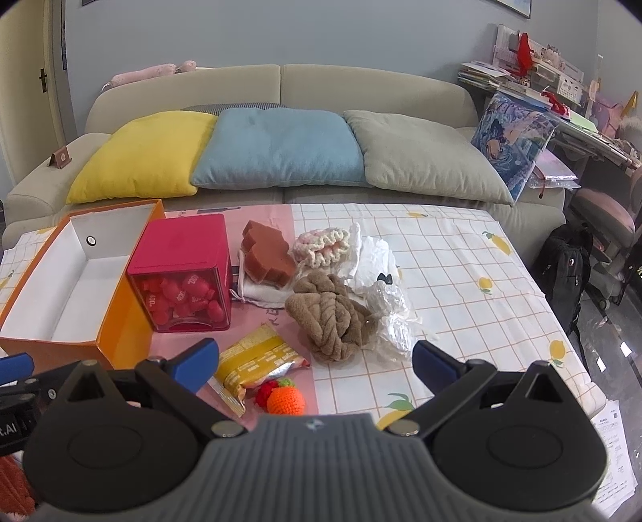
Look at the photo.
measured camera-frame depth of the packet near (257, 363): 31.8 centimetres
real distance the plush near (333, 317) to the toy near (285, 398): 10.9 centimetres
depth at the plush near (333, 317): 35.1 centimetres
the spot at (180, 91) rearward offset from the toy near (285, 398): 76.5 centimetres
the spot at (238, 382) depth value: 29.3 centimetres
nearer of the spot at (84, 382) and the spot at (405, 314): the spot at (84, 382)
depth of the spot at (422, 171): 66.2 centimetres
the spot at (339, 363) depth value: 37.1 centimetres
